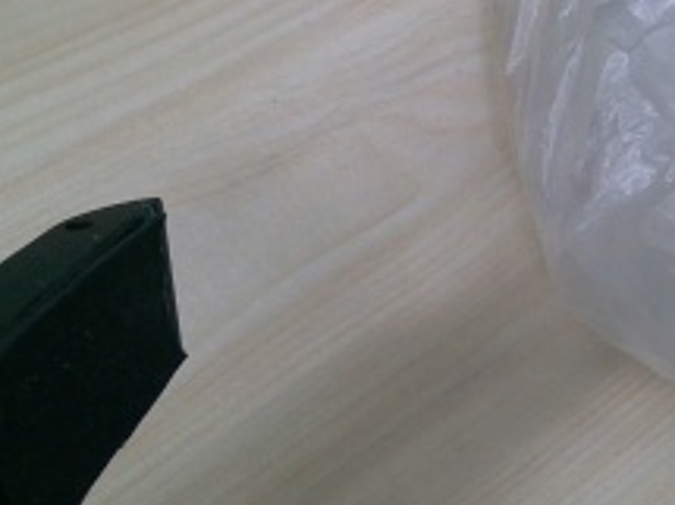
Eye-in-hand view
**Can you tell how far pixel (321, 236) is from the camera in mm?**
180 millimetres

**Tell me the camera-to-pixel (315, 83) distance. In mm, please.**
191 millimetres

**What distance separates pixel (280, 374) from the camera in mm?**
171 millimetres

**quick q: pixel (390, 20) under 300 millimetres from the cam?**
Yes

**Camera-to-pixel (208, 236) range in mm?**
181 millimetres

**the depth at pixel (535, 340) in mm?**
170 millimetres

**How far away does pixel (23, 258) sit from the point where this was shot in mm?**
82 millimetres

